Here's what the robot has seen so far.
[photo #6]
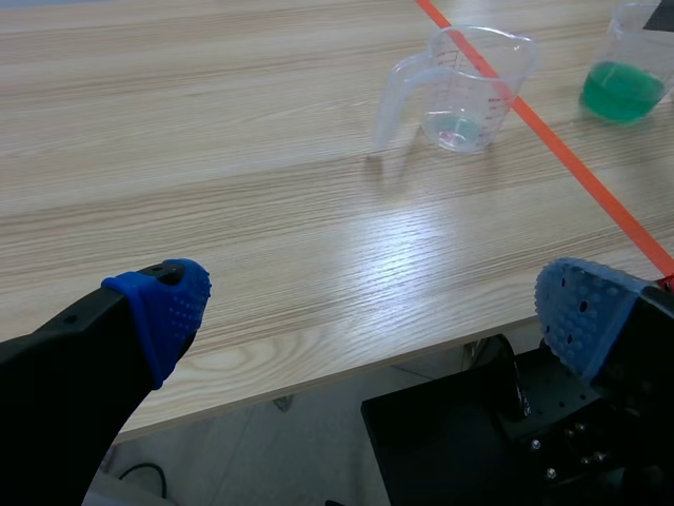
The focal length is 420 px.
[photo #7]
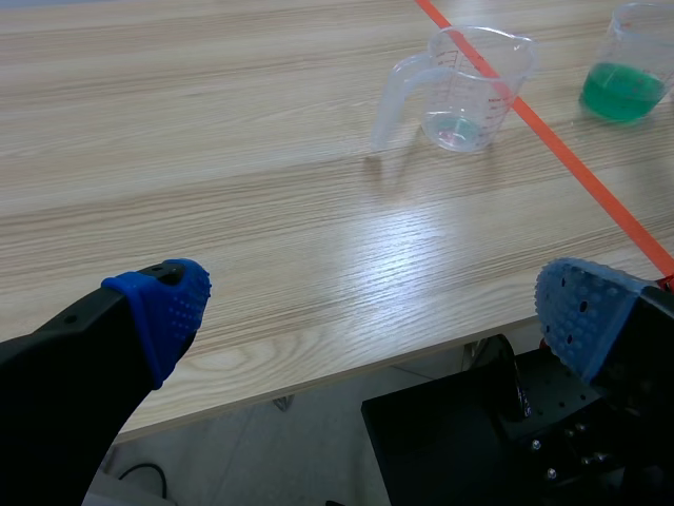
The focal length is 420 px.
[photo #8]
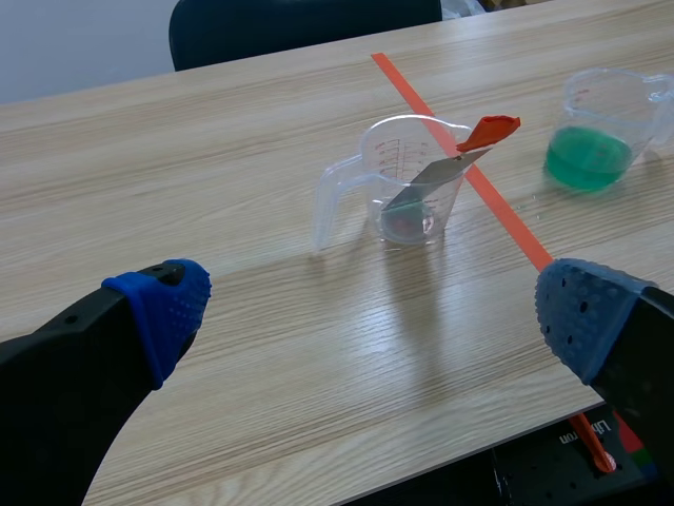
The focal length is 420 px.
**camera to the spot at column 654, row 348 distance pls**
About 7.8 cm

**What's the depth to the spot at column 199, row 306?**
About 10.7 cm

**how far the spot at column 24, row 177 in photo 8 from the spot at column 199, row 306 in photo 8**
About 49.2 cm

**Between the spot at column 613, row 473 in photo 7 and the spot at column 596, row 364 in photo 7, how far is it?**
About 44.5 cm

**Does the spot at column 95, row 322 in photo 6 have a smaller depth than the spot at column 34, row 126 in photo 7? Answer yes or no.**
Yes

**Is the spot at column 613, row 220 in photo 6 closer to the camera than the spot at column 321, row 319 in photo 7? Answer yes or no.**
No

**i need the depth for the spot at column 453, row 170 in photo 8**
About 29.2 cm

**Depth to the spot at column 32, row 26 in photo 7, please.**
About 50.9 cm

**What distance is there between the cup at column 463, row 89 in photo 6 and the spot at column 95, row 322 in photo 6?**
About 34.1 cm

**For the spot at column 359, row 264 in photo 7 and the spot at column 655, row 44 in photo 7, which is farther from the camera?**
The spot at column 655, row 44 in photo 7

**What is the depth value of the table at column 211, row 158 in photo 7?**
About 38.3 cm

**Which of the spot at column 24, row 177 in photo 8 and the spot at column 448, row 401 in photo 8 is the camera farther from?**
The spot at column 24, row 177 in photo 8

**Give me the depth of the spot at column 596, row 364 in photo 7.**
About 9.0 cm

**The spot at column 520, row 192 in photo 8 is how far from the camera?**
About 41.8 cm

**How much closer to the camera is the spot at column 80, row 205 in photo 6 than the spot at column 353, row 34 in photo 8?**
32.5 cm

